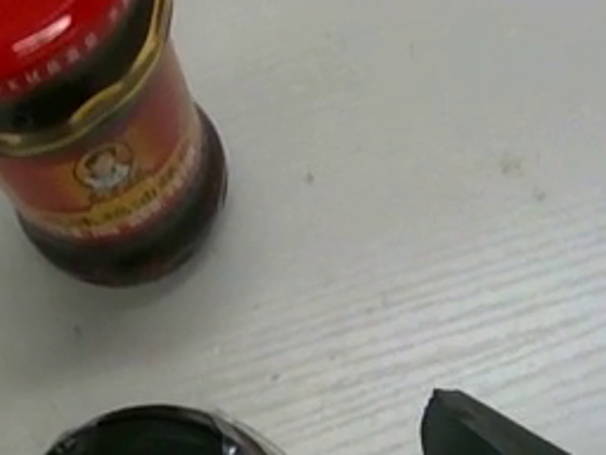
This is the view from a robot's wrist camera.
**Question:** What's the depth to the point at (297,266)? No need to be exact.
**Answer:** 29cm

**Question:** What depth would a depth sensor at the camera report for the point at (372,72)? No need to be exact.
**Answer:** 31cm

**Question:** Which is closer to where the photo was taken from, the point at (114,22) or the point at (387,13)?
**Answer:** the point at (114,22)

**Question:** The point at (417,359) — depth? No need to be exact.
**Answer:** 28cm

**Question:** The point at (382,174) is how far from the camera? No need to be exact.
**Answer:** 30cm

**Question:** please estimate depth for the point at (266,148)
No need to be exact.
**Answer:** 31cm

